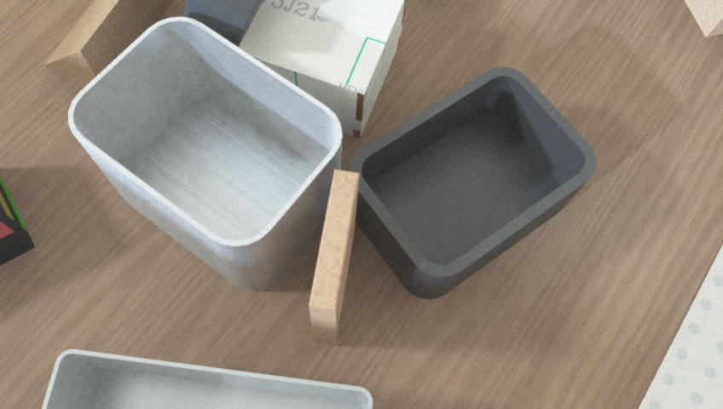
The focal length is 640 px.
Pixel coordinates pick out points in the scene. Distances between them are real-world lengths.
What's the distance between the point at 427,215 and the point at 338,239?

10 centimetres.

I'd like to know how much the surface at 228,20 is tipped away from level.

90°.

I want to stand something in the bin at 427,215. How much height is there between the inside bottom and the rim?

4 centimetres.

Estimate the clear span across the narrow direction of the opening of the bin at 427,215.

7 centimetres.

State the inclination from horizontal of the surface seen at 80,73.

90°.

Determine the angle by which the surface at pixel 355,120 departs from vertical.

0°.

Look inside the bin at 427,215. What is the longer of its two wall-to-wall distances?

11 centimetres.

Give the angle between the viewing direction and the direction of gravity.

22°.

